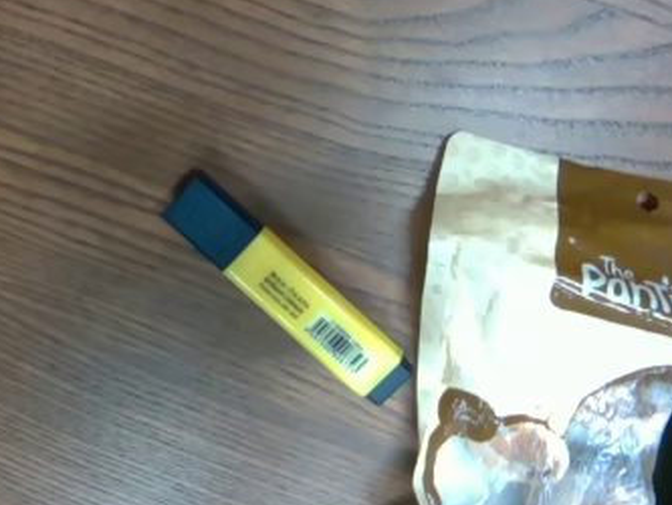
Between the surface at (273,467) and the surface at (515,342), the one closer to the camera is the surface at (515,342).
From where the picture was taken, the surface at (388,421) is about 28 centimetres away.
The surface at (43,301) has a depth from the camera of 27 centimetres.
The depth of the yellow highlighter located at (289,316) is 26 centimetres.
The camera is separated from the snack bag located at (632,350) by 24 centimetres.
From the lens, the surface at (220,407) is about 28 centimetres away.
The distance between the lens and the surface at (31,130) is 25 centimetres.
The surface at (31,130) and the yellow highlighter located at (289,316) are 13 centimetres apart.
